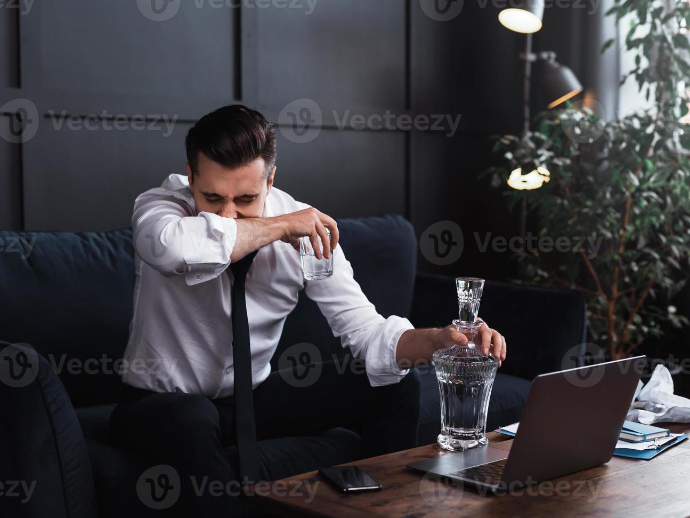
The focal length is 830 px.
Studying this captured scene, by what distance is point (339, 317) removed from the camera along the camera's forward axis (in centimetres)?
189

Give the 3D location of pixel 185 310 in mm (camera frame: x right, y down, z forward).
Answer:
(-347, 111, 1811)

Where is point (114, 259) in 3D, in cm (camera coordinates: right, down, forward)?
(-61, 0, 221)

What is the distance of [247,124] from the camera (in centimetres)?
180

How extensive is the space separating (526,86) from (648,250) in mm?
951

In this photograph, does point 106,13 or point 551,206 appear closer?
point 106,13

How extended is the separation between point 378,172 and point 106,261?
1.50 metres

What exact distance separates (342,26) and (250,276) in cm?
165

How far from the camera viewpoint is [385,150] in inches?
136

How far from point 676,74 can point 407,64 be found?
41.4 inches

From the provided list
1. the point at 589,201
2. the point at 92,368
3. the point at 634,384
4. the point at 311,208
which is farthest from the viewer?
the point at 589,201

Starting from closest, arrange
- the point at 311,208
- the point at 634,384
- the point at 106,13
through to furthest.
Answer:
the point at 634,384 < the point at 311,208 < the point at 106,13

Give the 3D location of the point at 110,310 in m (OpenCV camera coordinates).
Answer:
(-0.61, 0.13, 2.15)

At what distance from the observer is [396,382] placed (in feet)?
5.89

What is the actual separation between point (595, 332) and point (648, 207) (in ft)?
1.74

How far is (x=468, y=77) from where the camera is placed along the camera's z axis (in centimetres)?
375

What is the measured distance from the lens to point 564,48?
383 cm

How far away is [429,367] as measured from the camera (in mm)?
2688

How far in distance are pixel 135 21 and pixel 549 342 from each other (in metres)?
1.63

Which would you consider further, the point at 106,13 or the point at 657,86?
the point at 657,86

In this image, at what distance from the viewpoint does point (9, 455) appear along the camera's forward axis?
1.45m

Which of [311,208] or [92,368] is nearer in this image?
[311,208]

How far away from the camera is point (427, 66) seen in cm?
358
